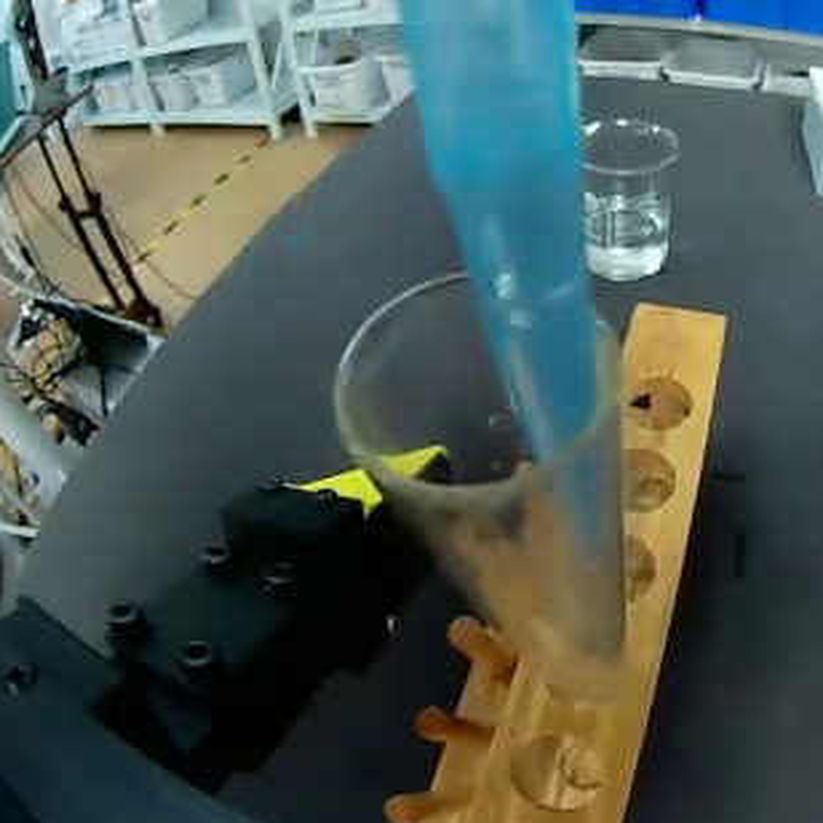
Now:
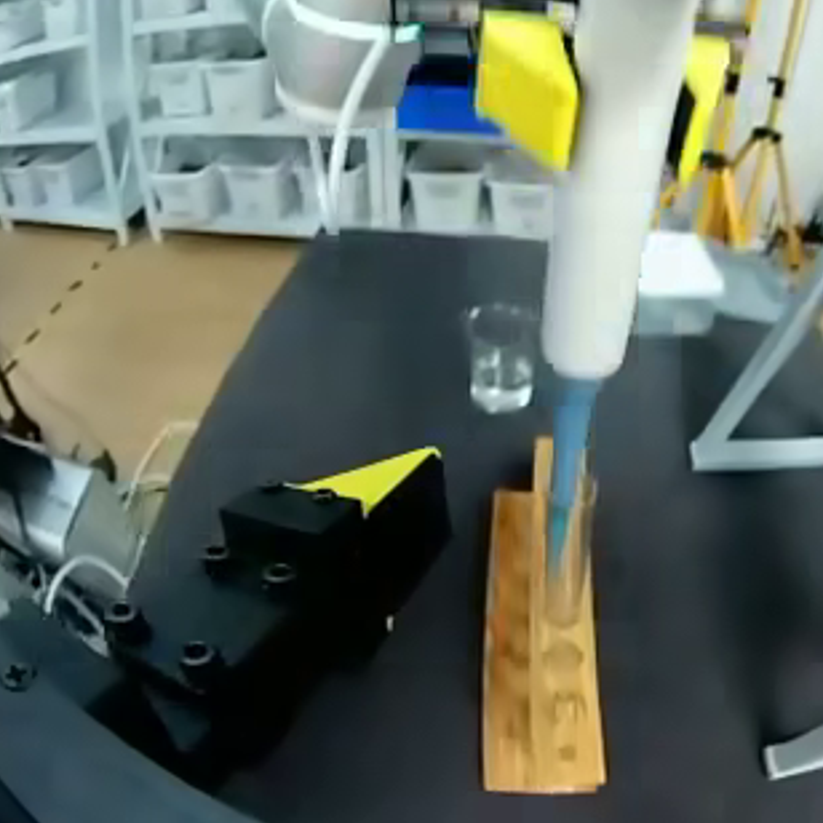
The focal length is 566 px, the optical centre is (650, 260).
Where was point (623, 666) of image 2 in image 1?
[717, 733]
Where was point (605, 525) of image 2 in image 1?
[740, 463]
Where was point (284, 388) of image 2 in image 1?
[334, 235]
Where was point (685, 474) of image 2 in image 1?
out of view
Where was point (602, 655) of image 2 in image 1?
[685, 709]
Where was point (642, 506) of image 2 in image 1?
[813, 449]
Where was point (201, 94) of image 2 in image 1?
out of view
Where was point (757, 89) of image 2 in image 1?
out of view
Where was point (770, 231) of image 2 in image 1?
out of view
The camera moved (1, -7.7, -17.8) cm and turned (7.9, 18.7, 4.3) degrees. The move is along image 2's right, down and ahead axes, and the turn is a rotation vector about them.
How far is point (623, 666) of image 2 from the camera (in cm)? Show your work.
Match in image 1: (717, 733)
Lens distortion: too large to triangulate
Estimated depth ~ 31.3 cm
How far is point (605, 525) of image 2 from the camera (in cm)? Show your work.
Match in image 1: (740, 463)
Lens distortion: too large to triangulate
Estimated depth ~ 41.9 cm
